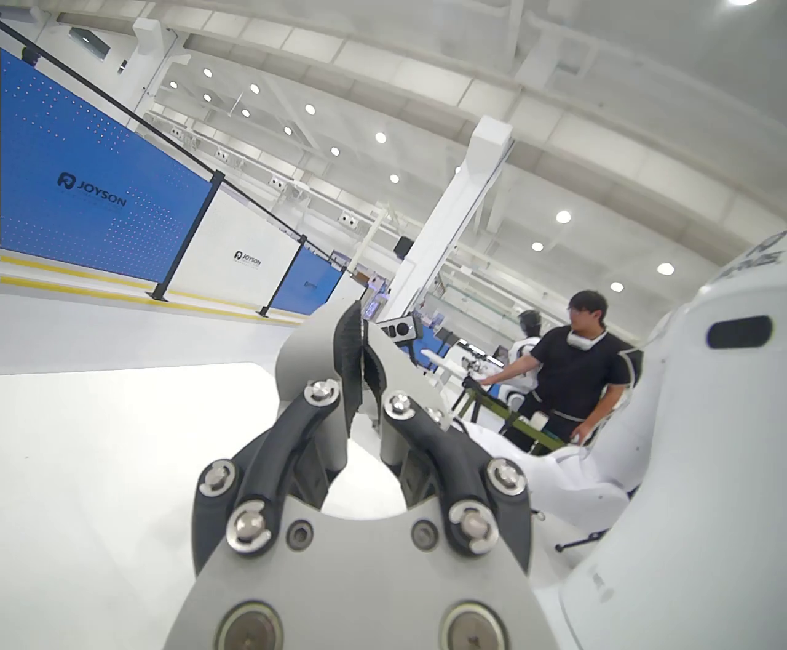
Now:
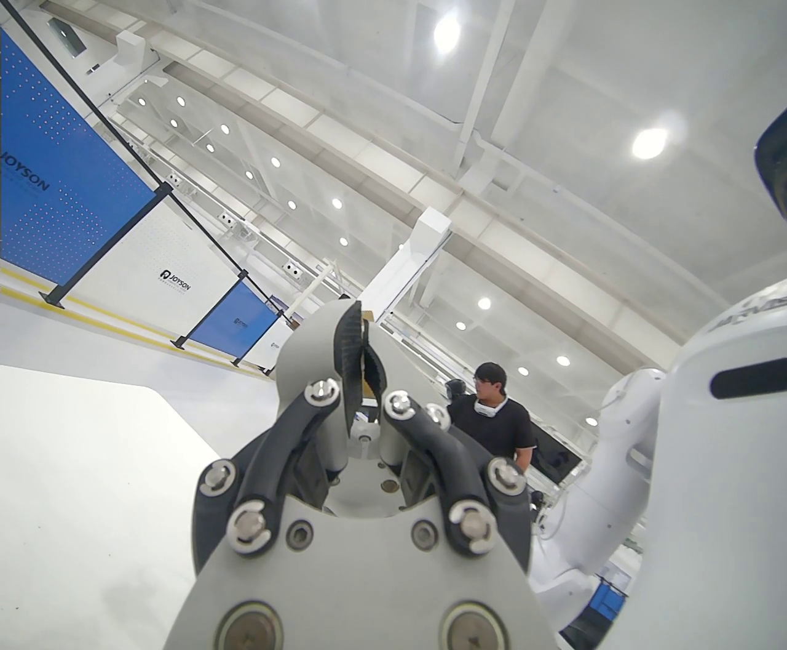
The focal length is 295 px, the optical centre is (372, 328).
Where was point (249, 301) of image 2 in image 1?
[314, 264]
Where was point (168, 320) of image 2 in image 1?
[250, 294]
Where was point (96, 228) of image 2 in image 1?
[174, 227]
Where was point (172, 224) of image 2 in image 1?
[232, 208]
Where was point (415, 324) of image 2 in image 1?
[483, 254]
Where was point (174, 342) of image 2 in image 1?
[260, 312]
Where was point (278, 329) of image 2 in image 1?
[345, 283]
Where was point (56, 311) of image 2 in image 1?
[162, 305]
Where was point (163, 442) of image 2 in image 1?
[269, 407]
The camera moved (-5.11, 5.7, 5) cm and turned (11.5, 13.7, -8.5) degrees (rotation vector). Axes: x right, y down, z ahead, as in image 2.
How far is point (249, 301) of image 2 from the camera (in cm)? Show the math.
In image 1: (314, 264)
Lens distortion: small
Without the rotation = (314, 264) rotated by (-11.5, -13.7, 8.5) degrees = (245, 308)
Disparity in y = 308 − 301 = 7 px, too small to triangulate
Depth by eye ≈ 376.3 cm
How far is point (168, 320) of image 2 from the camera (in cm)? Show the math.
In image 1: (250, 294)
Lens distortion: small
Without the rotation = (250, 294) rotated by (-11.5, -13.7, 8.5) degrees = (161, 327)
Disparity in x = 161 − 168 = -7 px, too small to triangulate
Depth by eye ≈ 290.1 cm
